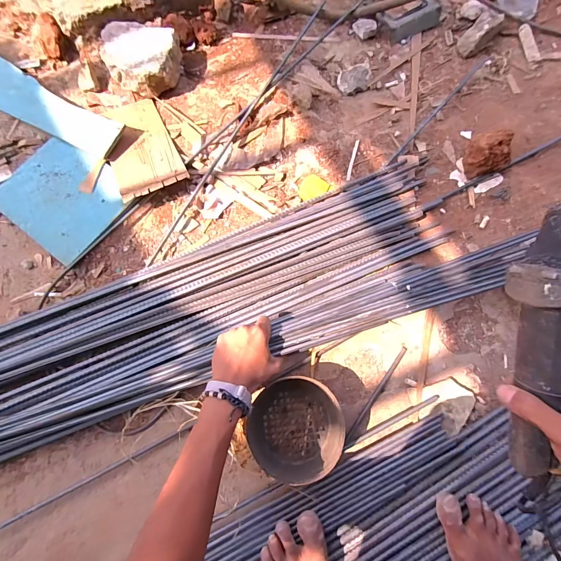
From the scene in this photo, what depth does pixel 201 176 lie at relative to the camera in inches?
24.55

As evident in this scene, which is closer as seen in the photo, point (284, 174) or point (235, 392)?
point (235, 392)

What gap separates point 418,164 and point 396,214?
12.6 centimetres

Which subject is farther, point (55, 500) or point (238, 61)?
point (238, 61)

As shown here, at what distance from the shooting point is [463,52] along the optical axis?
26.38 inches

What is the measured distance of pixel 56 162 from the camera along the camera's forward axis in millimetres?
619

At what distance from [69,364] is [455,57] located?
99.2 cm

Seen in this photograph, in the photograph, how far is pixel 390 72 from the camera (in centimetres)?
66.6

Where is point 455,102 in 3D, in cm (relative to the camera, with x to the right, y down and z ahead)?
(36.7, -37.4, 65.4)

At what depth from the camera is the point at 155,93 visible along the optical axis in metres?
0.65

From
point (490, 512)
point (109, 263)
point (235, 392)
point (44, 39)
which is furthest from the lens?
point (44, 39)

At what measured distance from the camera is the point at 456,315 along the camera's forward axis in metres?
0.56

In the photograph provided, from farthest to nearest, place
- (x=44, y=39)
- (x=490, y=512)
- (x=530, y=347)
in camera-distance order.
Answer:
(x=44, y=39) → (x=490, y=512) → (x=530, y=347)

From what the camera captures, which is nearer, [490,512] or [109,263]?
[490,512]

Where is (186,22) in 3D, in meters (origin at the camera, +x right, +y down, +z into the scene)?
(-0.198, -0.544, 0.657)

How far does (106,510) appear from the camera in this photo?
1.551 feet

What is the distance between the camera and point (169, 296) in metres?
0.54

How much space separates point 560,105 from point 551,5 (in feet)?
0.88

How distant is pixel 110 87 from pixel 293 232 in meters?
0.51

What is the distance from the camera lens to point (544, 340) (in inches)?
11.07

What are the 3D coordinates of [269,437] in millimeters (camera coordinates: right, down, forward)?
(-18, 251, 499)

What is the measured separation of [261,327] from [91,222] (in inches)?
15.84

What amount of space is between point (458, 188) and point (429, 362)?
1.123 feet
